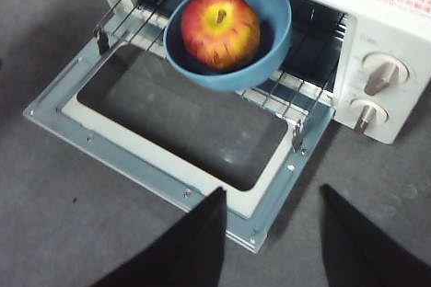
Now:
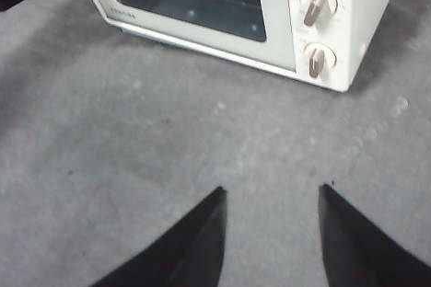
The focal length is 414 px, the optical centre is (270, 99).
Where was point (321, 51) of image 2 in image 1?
[374, 111]
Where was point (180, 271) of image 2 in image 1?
on the gripper
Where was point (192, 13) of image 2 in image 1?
hidden
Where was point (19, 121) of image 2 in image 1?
[17, 128]
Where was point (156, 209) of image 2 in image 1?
hidden
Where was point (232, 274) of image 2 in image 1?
out of view
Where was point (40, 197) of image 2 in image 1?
[41, 227]
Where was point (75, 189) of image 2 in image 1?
[80, 222]
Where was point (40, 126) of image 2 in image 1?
[41, 137]
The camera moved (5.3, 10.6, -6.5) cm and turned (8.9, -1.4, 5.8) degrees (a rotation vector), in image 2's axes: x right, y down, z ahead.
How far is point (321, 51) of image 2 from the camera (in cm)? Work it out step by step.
Match in image 1: (374, 111)
Lens distortion: small
With the camera's turn undone = (374, 111) rotated by (-8.9, 1.4, -5.8) degrees = (390, 165)
Shift in y = 165 - 51 = 114 px
Pixels from centre = 165 - 99 = 66 px
Depth = (focal length · move down - pixels from centre · move ahead) / shift = (414 · 10.6 - 66 · (-6.5)) / 114 = (4388.4 - (-429)) / 114 = 4817.4 / 114 = 42.3 cm
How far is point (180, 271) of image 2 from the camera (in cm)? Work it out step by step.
Match in image 1: it moves with the camera, so can't triangulate
Depth by eye ≈ 7.9 cm
